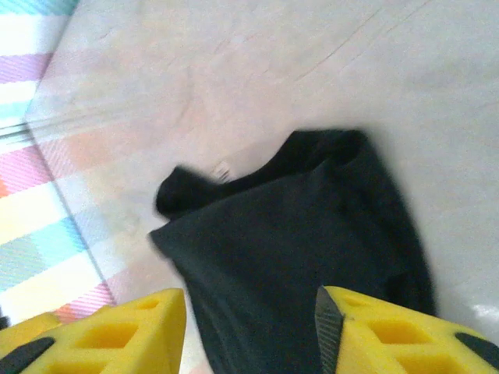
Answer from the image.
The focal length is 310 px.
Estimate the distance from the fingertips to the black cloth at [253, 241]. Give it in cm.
12.3 cm.
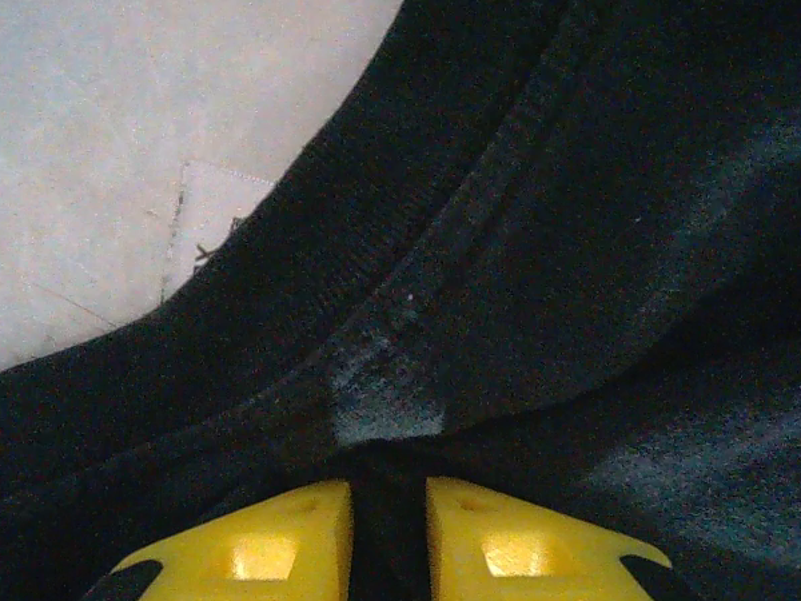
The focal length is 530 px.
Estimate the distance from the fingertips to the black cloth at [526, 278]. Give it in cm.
4.6 cm.
